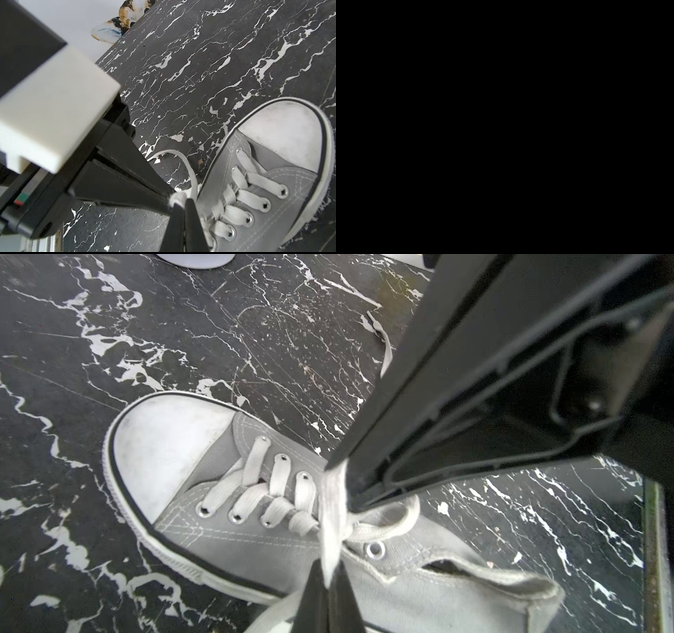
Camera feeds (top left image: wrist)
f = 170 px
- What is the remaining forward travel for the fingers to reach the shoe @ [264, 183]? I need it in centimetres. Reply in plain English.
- The fingertips would draw level with the shoe @ [264, 183] after a forward move of 3.2 cm.
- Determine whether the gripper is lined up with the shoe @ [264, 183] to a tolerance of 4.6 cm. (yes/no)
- No.
